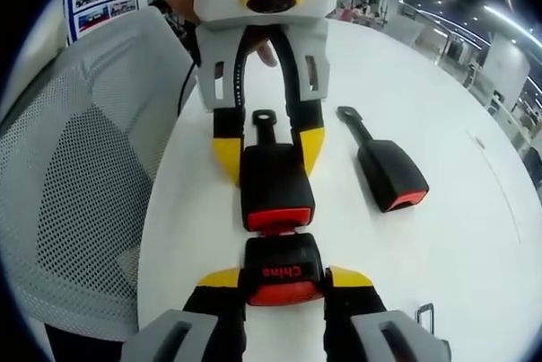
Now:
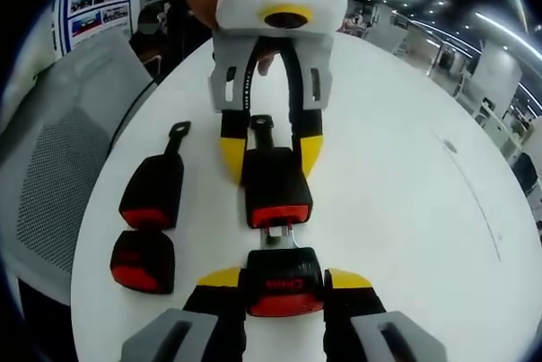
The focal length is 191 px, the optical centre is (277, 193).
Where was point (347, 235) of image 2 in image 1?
[435, 221]
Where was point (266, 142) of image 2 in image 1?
moved
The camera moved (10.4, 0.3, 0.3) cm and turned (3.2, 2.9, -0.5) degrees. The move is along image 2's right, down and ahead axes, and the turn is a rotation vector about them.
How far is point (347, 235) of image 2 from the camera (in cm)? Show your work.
Same point in image 1: (435, 221)
Lens distortion: too large to triangulate
Estimated depth ≈ 16.1 cm
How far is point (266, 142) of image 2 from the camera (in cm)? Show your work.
Same point in image 1: it moved, so can't triangulate
Estimated depth ≈ 19.3 cm
